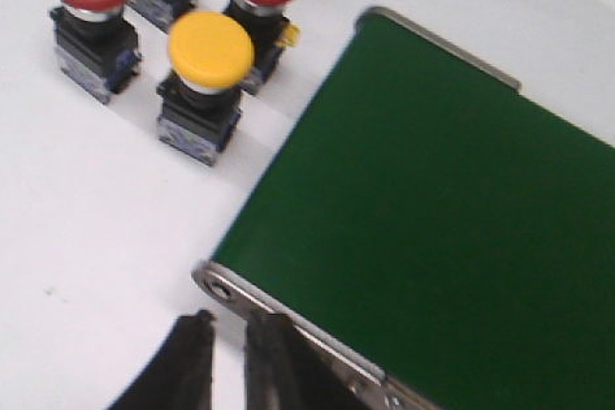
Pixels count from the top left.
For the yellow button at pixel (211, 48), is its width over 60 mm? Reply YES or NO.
NO
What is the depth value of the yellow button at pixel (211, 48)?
around 28.2 cm
